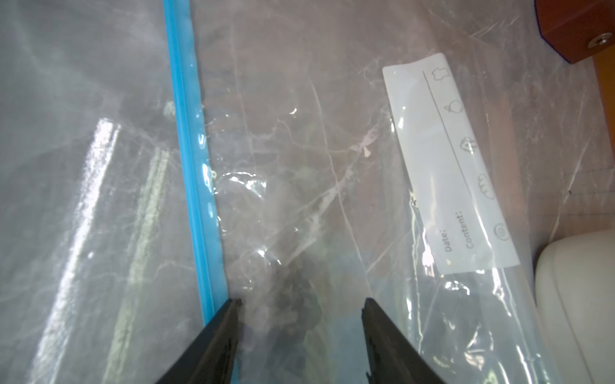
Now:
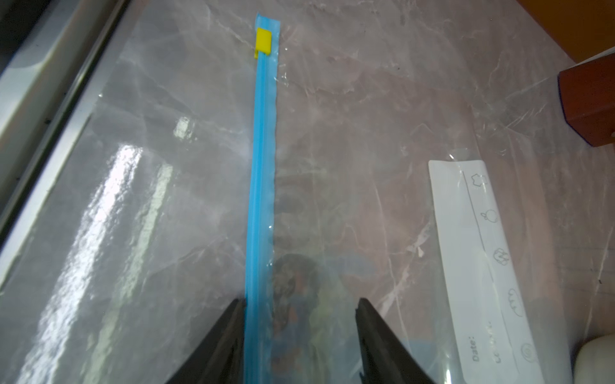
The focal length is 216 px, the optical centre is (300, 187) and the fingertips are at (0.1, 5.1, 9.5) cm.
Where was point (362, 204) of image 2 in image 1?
[296, 101]
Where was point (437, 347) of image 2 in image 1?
[386, 240]
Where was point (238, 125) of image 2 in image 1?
[138, 8]
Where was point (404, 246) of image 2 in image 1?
[348, 145]
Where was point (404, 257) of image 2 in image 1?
[348, 155]
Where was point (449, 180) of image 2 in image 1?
[406, 81]
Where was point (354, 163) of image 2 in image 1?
[286, 59]
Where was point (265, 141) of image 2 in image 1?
[179, 21]
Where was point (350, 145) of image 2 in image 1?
[280, 40]
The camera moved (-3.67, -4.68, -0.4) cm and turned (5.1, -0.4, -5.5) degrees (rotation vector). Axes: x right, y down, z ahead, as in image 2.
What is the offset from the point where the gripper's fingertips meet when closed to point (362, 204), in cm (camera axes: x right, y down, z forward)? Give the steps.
In image 1: (296, 101)
Lens distortion: small
With the camera's turn undone = (296, 101) rotated by (-5.1, 0.4, 5.5) degrees = (305, 123)
Disparity in y = 123 - 204 = -81 px
Pixels from centre = 123 - 187 = -64 px
Depth = (focal length · move down - pixels from centre · move ahead) / disparity = (216 · (-4.68) - (-64) · (-0.4)) / (-81) = (-1010.88 - 25.6) / (-81) = -1036.48 / (-81) = 12.8 cm
Right of the camera = (x - centre x) · depth / focal length = (362 - 300) · 12.8 / 216 = 3.7 cm
Down from the camera = (y - centre y) · depth / focal length = (204 - 187) · 12.8 / 216 = 1.0 cm
From the fingertips = (right, down, depth) - fingertips = (3.7, 1.0, 12.8) - (0.1, 5.1, 9.5) = (3.6, -4.1, 3.3) cm
Between the fingers? no
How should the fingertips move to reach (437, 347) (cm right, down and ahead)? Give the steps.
In image 1: (386, 240)
Lens distortion: small, but non-square pixels can throw off triangulation
Depth ≈ 14.0 cm
Right of the camera ≈ 8.9 cm
Down from the camera ≈ 9.7 cm
From the fingertips = (right, down, depth) - fingertips = (8.9, 9.7, 14.0) - (0.1, 5.1, 9.5) = (8.8, 4.6, 4.5) cm
Between the fingers? no
